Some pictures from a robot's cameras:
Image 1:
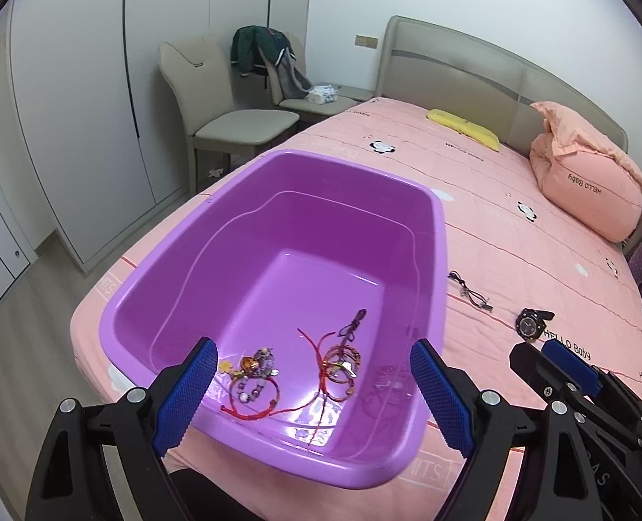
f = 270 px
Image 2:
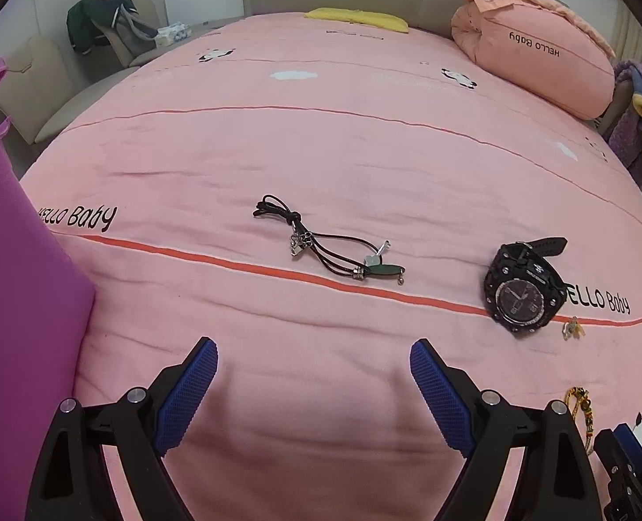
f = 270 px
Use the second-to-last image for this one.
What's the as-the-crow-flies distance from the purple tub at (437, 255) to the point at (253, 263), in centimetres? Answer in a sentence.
It's about 26.5 cm.

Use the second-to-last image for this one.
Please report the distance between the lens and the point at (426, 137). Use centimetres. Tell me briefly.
Roughly 108.9 cm from the viewpoint.

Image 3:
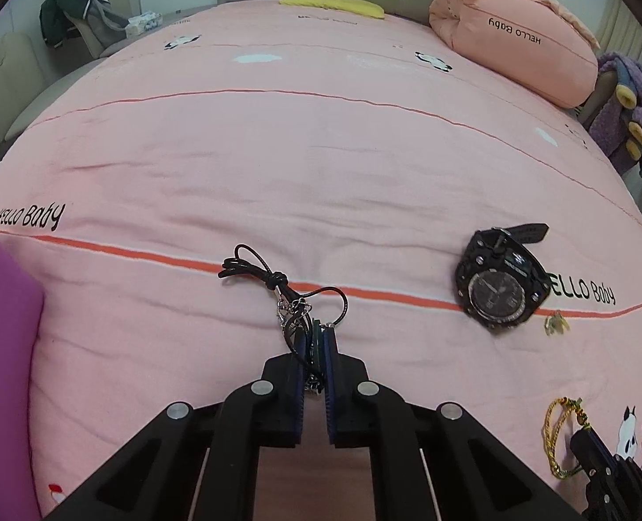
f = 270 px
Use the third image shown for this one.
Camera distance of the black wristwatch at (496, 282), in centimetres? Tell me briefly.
Maybe 13.3 cm.

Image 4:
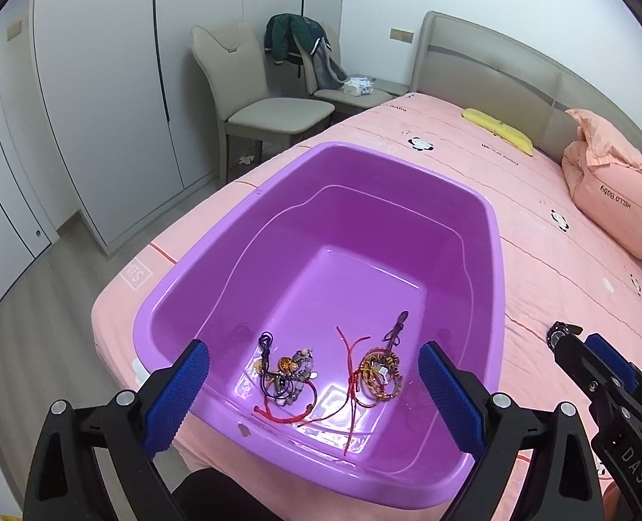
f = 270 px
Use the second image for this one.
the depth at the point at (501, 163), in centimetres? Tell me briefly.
Around 27.1 cm.

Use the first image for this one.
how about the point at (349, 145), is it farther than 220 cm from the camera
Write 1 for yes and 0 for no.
0

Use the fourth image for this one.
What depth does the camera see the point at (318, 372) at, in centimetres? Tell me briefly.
About 32.6 cm from the camera.

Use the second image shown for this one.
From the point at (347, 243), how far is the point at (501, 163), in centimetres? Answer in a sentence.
It's about 25.2 cm.

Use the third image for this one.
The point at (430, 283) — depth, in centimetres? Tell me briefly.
16.0 cm or so.

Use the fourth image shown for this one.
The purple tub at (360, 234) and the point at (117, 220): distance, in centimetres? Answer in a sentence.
My estimate is 117.1 cm.

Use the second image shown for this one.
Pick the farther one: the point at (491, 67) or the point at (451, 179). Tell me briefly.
The point at (491, 67).

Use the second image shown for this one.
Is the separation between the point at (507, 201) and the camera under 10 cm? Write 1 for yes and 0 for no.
0

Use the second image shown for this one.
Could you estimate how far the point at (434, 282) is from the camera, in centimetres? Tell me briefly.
Somewhere near 17.5 cm.

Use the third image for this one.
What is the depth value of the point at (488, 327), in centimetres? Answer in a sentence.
It's 14.8 cm away.

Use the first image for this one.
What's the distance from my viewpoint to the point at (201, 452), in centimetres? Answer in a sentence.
The point at (201, 452) sits about 24.0 cm away.

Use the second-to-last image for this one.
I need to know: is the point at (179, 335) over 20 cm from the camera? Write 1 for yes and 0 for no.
0

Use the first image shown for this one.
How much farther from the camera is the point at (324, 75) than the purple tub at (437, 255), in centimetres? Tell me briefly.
Roughly 156.5 cm farther from the camera.

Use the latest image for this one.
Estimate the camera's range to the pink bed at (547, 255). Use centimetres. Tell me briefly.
About 54.0 cm from the camera.

